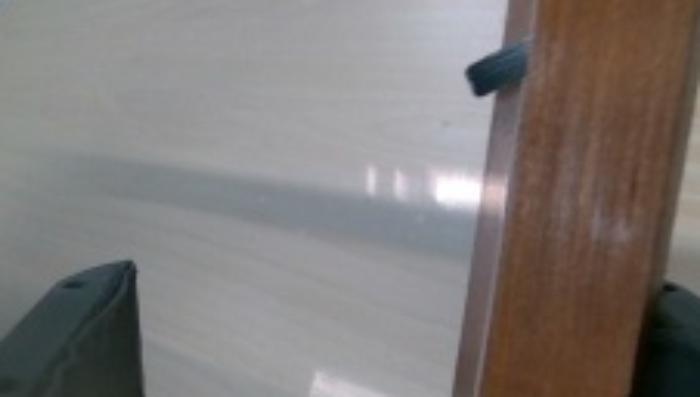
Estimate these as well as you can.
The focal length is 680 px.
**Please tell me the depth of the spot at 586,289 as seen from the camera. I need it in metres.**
Estimated at 0.071m.

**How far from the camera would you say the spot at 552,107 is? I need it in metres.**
About 0.074m from the camera.

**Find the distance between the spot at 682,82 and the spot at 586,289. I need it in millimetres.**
They're about 22mm apart.

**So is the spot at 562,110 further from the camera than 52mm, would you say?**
yes

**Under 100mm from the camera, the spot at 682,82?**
yes

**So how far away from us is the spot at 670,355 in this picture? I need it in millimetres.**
Its depth is about 72mm.

